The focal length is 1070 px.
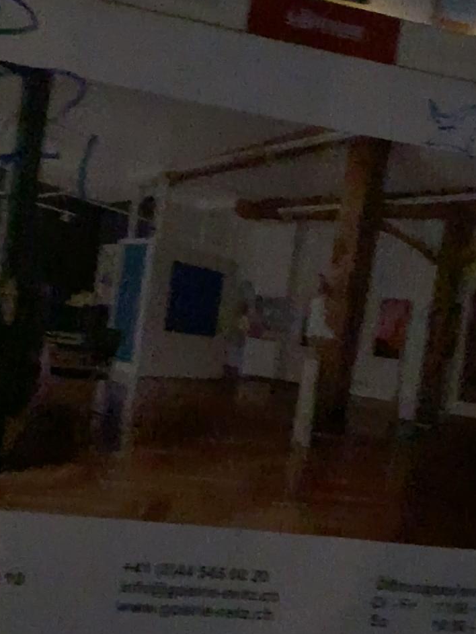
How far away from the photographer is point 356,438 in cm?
347

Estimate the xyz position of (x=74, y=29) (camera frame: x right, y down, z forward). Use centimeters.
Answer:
(-48, -84, 315)

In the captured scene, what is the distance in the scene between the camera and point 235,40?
331cm

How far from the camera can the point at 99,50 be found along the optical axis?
3.16 metres

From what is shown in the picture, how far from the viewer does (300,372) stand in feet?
11.2

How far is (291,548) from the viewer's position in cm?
343

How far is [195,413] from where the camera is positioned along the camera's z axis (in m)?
3.31

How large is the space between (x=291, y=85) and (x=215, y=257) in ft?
1.92

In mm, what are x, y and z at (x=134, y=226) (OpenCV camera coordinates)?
(-309, -271, 3204)

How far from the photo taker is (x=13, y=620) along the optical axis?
3.17 meters

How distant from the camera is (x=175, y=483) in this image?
3308 mm

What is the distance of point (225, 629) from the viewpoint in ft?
11.1

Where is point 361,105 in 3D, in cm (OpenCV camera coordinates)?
(39, -67, 343)
